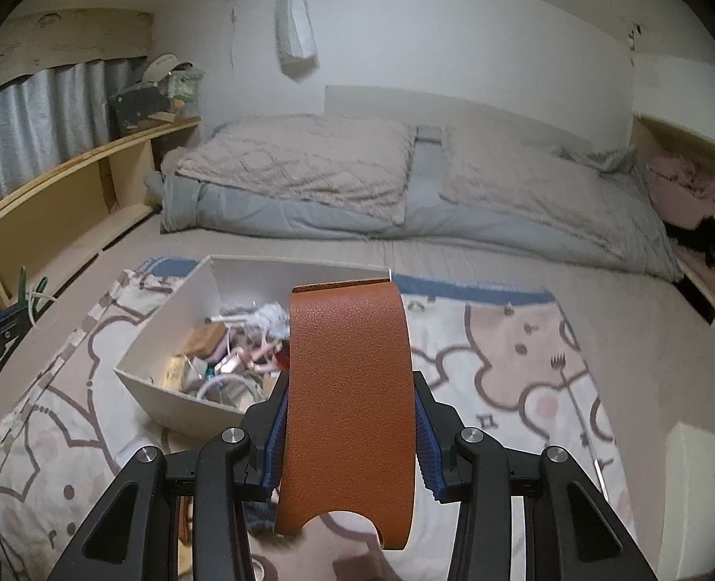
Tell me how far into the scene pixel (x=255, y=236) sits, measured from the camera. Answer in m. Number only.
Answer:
0.80
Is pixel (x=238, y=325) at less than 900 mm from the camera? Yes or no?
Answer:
Yes.
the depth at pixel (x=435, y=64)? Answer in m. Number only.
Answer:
0.86
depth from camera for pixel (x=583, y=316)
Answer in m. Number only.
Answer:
0.54
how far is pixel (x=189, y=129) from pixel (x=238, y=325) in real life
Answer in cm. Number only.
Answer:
115
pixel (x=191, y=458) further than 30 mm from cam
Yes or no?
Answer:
Yes.
